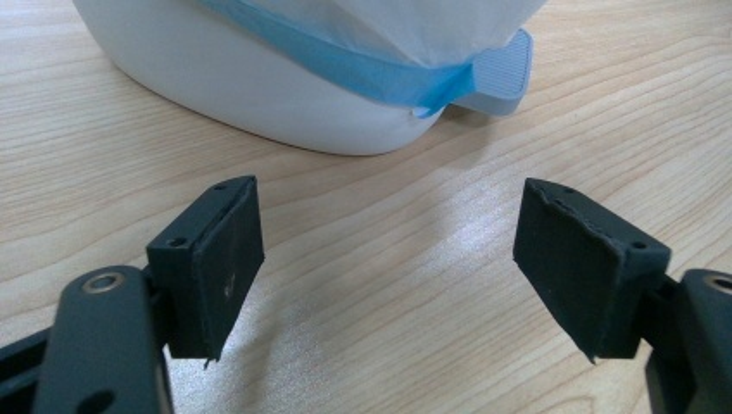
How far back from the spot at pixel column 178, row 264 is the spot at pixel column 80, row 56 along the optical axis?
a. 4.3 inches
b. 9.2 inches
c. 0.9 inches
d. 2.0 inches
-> a. 4.3 inches
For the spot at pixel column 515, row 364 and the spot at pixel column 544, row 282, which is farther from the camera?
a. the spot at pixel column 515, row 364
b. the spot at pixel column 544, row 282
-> a. the spot at pixel column 515, row 364
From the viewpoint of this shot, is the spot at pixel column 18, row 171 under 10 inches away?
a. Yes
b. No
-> a. Yes
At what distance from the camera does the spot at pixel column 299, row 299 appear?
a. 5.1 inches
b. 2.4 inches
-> a. 5.1 inches
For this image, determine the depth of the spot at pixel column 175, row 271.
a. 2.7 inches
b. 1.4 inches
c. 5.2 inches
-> a. 2.7 inches
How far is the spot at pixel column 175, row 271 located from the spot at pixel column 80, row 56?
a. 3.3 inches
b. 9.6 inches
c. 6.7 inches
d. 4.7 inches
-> c. 6.7 inches
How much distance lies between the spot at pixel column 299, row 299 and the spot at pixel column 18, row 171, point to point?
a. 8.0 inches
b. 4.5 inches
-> b. 4.5 inches
